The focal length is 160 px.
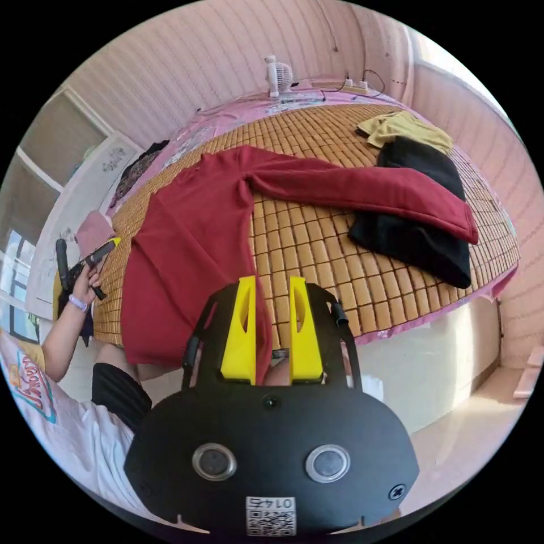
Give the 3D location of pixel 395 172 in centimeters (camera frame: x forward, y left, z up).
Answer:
(16.3, -18.2, 15.7)

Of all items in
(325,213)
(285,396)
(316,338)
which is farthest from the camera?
(325,213)

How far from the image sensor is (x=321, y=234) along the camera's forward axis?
22.7cm

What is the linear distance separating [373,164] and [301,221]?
212mm

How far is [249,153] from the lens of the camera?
1.041ft

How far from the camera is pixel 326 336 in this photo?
0.234 feet

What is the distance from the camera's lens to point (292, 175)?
0.238 metres

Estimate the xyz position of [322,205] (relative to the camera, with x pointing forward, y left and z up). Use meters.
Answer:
(0.240, -0.080, 0.118)

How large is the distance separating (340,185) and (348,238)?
81mm

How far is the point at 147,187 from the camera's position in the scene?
549mm

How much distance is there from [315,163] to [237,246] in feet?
0.711

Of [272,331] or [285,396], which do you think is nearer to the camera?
[285,396]

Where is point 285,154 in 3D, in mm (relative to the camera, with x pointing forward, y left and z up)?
(295, -26, 276)

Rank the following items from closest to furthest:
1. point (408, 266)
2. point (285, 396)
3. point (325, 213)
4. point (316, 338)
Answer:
point (285, 396) < point (316, 338) < point (408, 266) < point (325, 213)

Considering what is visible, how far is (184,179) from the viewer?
391 millimetres

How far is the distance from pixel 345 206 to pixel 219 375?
0.815 feet

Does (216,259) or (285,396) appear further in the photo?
(216,259)

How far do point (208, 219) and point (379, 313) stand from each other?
0.333 m

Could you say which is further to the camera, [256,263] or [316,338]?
[256,263]

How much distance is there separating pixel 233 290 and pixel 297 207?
0.211m

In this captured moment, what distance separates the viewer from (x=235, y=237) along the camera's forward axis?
0.854ft

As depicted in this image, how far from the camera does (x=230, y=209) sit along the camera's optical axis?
11.18 inches

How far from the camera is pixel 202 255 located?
0.846 feet
